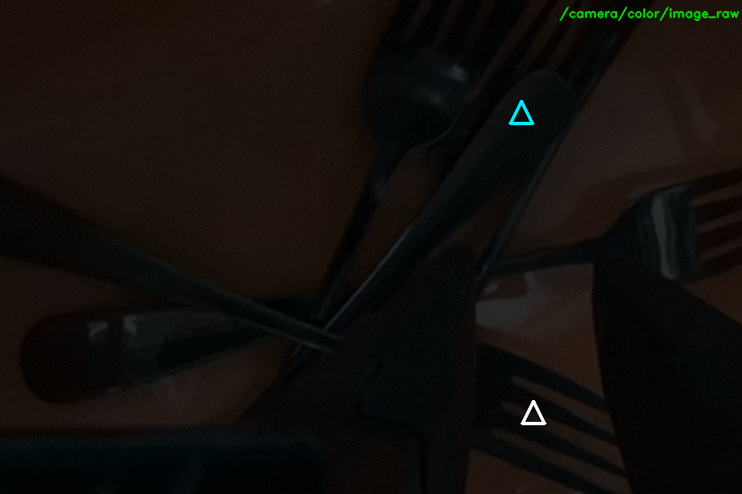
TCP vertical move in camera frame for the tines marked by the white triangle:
down
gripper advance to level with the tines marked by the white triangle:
4.8 centimeters
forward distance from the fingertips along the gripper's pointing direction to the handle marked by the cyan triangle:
7.6 centimeters
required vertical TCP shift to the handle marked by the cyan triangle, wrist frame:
up: 0.3 centimeters
